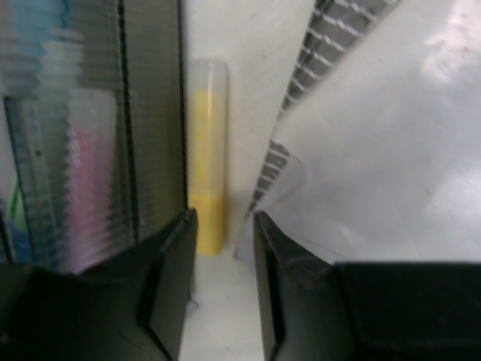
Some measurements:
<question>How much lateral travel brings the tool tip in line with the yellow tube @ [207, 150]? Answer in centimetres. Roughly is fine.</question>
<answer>left by 1</answer>
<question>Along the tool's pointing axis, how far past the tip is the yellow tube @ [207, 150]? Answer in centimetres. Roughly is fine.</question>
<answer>3</answer>
